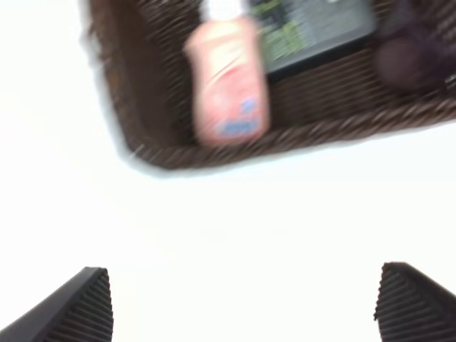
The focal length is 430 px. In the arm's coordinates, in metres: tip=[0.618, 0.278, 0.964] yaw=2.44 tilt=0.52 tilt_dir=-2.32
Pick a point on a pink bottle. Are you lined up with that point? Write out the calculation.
Pink bottle: at (226, 88)
Going straight down, the gripper lands at: (227, 242)
Gap right in the image ~ -0.001 m
Gap up in the image ~ 0.114 m
Image right, in the arm's axes = (cos(yaw), sin(yaw)) = (cos(2.44), sin(2.44)) = (-0.764, 0.645)
Image up, in the arm's axes = (-sin(yaw), cos(yaw)) = (-0.645, -0.764)
Move = gap right * image right + gap up * image up = -0.001 * (-0.764, 0.645) + 0.114 * (-0.645, -0.764) = (-0.073, -0.088) m
Target = tip + move = (0.618, 0.278) + (-0.073, -0.088) = (0.545, 0.190) m
Length of the move = sqrt((-0.073)**2 + (-0.088)**2) = 0.114 m
Lined up (within 0.02 m)? 0.114 >= 0.02, so no
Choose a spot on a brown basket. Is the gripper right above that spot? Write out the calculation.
Brown basket: at (285, 142)
Going straight down, the gripper lands at: (227, 242)
Gap right in the image ~ 0.035 m
Gap up in the image ~ 0.066 m
Image right, in the arm's axes = (cos(yaw), sin(yaw)) = (cos(2.44), sin(2.44)) = (-0.764, 0.645)
Image up, in the arm's axes = (-sin(yaw), cos(yaw)) = (-0.645, -0.764)
Move = gap right * image right + gap up * image up = 0.035 * (-0.764, 0.645) + 0.066 * (-0.645, -0.764) = (-0.069, -0.028) m
Target = tip + move = (0.618, 0.278) + (-0.069, -0.028) = (0.549, 0.250) m
Length of the move = sqrt((-0.069)**2 + (-0.028)**2) = 0.074 m
Lined up (within 0.02 m)? 0.074 >= 0.02, so no
